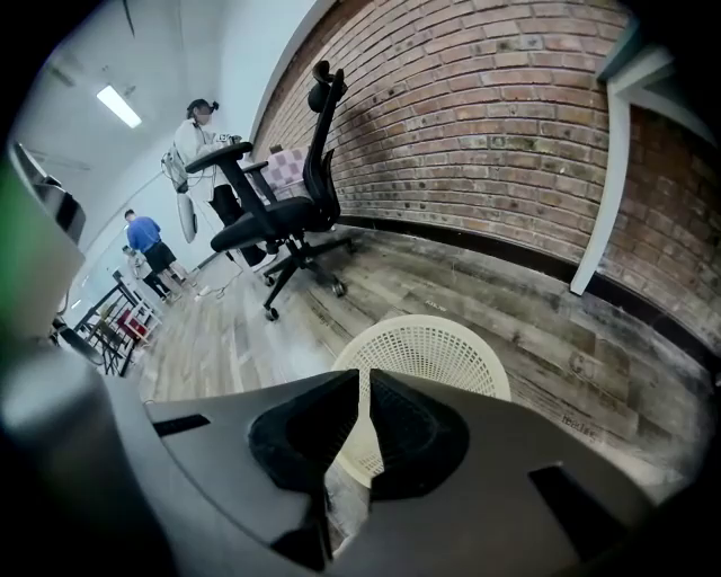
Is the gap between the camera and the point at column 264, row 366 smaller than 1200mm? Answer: Yes
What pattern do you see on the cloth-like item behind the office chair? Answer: Pinkish and white checks
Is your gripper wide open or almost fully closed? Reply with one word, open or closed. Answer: Closed
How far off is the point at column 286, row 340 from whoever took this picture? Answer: 696mm
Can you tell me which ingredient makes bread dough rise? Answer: Yeast
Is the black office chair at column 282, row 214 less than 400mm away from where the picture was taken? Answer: No
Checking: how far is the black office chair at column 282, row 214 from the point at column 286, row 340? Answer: 529mm
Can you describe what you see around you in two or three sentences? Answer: I'm in a room with a wood-look floor and a brick wall, and a cream perforated basket sits on the floor just beyond my gripper. A black office chair stands near the wall, with a person in a white top and a dark cap behind it. Farther back on the left are more people, one of them in a blue top, near some dark-framed furniture.
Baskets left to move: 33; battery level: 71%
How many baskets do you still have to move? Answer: I still have 33 baskets to move.
